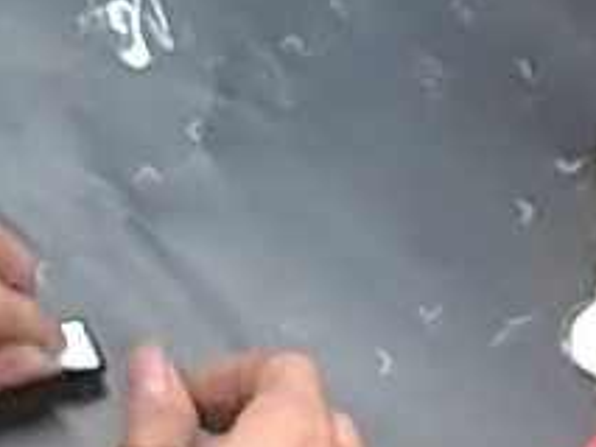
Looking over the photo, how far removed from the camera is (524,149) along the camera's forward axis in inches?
21.69

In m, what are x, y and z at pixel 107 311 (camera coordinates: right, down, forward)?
(-0.059, 0.027, 0.520)

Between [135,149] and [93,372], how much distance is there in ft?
0.270

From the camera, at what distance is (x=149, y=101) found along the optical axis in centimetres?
54.7

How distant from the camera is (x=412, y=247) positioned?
0.533 meters

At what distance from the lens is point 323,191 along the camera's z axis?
0.543 meters

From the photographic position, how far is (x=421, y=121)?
556mm

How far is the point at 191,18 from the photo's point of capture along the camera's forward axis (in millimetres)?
560

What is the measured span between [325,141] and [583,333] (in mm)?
103

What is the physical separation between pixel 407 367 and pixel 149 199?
3.82 inches

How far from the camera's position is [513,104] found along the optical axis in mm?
559

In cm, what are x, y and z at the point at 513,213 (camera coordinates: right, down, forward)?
(6.7, -0.3, 53.9)

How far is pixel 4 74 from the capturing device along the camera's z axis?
54.4cm

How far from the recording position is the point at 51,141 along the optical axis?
21.12 inches

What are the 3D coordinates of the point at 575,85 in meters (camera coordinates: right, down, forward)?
(0.090, -0.045, 0.564)
